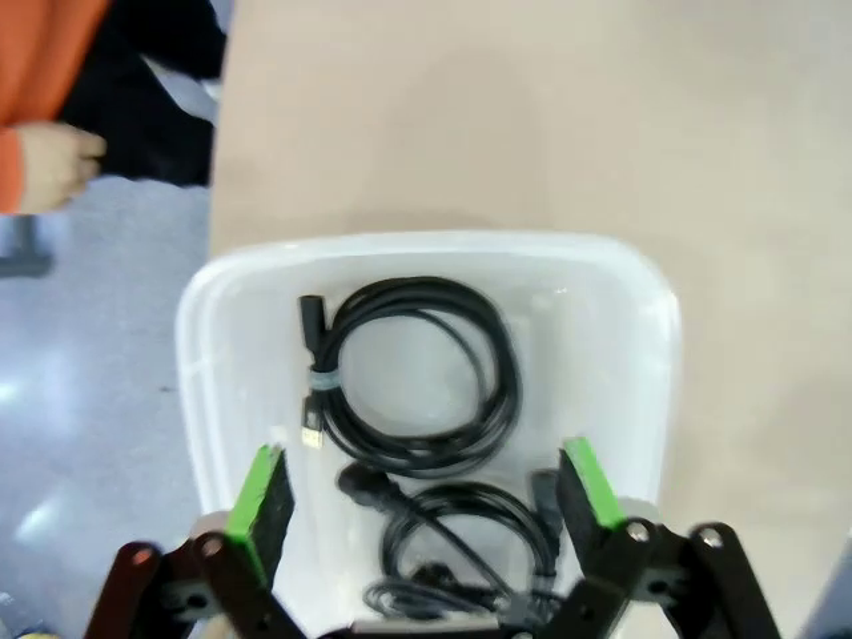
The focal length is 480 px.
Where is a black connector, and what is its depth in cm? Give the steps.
Position in the image: (368, 486)
Edges: (369, 507), (381, 471)
Size in the image = √((381 − 369)² + (507 − 471)²) = 38 px
Real size ≈ 2.3 cm
Depth = focal length × real size / size in the image = 480 × 2.3 / 38 = 29.1 cm
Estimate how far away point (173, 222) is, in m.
1.221
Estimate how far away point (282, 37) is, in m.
0.268
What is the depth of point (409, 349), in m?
0.297
